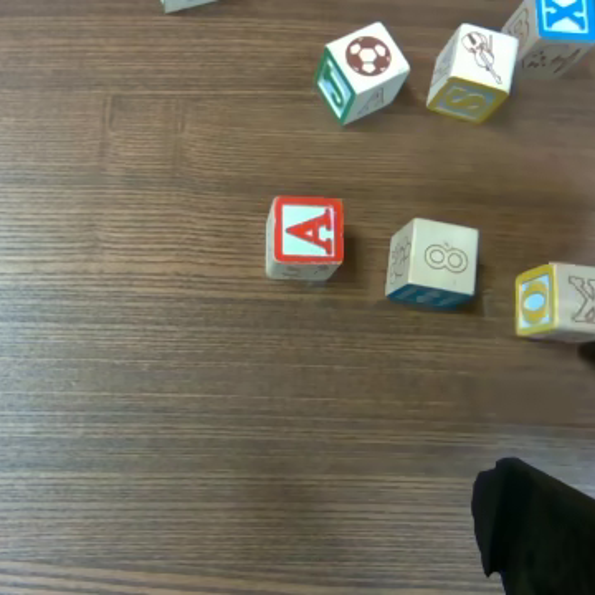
Suppose I rotate this shot 90° clockwise to make it portrait. Will the ball cube at 432,278 sit higher or lower in the frame than the blue-edged cube at 552,25?
=> Higher.
Turn the picture upside down. Is the ball cube at 432,278 now to the left or right of the yellow-sided cube at 567,304?
=> Right.
Is less or more of the yellow-sided cube at 567,304 found on the photo's left half than on its right half?
=> Less.
